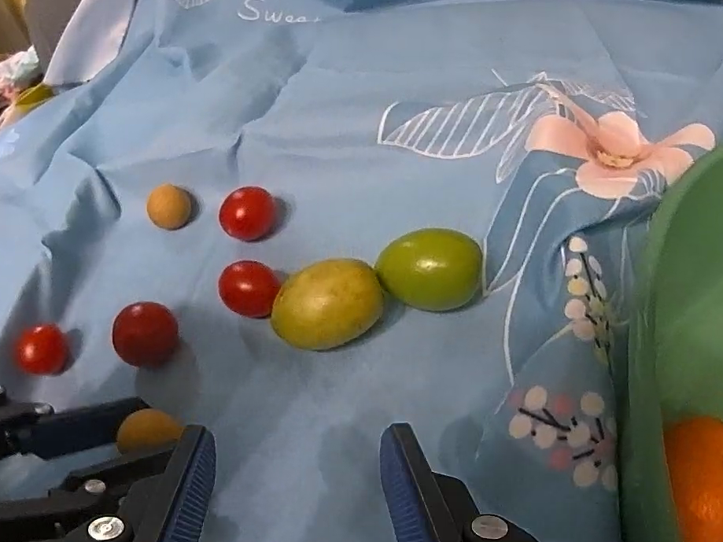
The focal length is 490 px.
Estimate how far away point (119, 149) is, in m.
0.35
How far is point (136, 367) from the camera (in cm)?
22.7
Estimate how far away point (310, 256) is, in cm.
23.5
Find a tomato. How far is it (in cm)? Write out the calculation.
Pixel: (245, 285)
Opposite edges: (237, 313), (257, 262)
Size in the image = sqrt((257 - 237)**2 + (313 - 262)**2) = 55 px
True size ~ 2.4 cm
Depth = focal length * true size / size in the image = 490 * 2.4 / 55 = 21.4 cm
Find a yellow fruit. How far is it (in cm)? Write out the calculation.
Pixel: (333, 299)
Opposite edges: (274, 331), (378, 279)
Size in the image = sqrt((378 - 274)**2 + (331 - 279)**2) = 116 px
True size ~ 4.5 cm
Depth = focal length * true size / size in the image = 490 * 4.5 / 116 = 19.0 cm
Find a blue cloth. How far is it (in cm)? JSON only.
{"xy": [359, 71], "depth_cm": 32.2}
